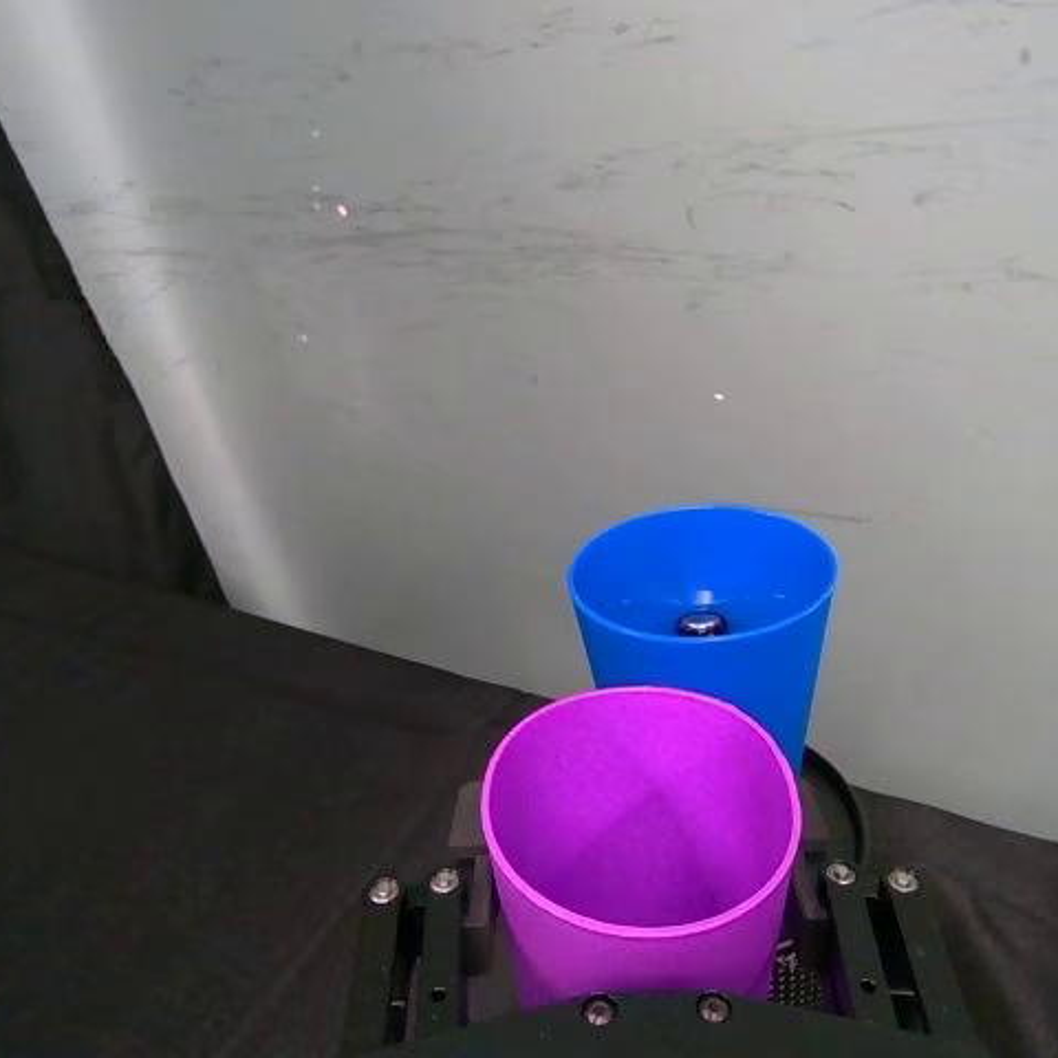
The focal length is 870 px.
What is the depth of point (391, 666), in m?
0.474
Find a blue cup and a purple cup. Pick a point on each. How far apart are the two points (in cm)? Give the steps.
Blue cup: at (708, 600), depth ≈ 23.8 cm
Purple cup: at (640, 805), depth ≈ 14.7 cm
Gap across the image ≈ 3.8 cm
Depth gap = 23.8 − 14.7 = 9.1 cm
Distance = √(gap across the image² + depth gap²) = √(3.8² + 9.1²) = 9.9 cm
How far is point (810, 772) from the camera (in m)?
0.255
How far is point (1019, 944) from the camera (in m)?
0.296
